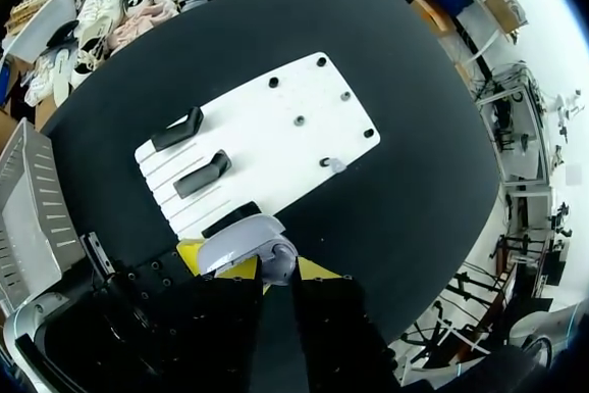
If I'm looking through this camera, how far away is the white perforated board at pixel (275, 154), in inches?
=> Roughly 10.1 inches
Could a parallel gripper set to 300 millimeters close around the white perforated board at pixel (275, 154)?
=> Yes
